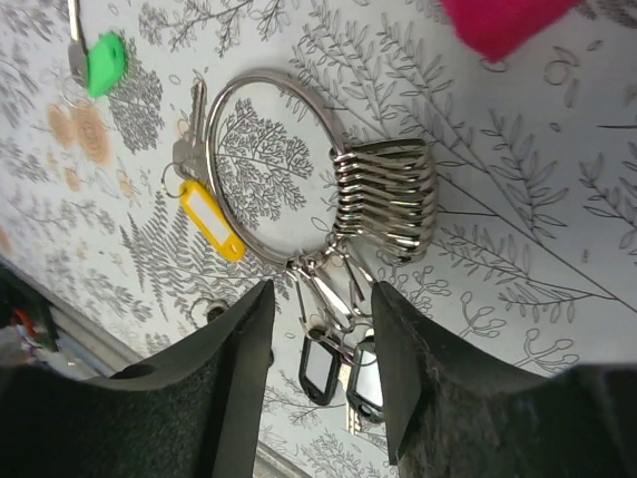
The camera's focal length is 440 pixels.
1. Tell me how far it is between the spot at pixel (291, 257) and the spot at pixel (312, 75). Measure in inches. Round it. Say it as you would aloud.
Three inches
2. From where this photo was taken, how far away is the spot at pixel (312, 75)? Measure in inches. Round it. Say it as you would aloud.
Six inches
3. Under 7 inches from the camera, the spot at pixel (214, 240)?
No
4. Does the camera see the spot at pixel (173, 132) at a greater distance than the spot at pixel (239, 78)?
Yes
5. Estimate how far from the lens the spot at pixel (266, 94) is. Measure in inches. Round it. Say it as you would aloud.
Seven inches
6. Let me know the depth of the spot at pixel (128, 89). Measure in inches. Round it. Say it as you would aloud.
Nine inches
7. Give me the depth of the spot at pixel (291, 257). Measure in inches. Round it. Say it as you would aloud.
Eight inches
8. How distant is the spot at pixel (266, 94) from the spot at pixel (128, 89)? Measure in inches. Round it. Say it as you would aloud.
Four inches
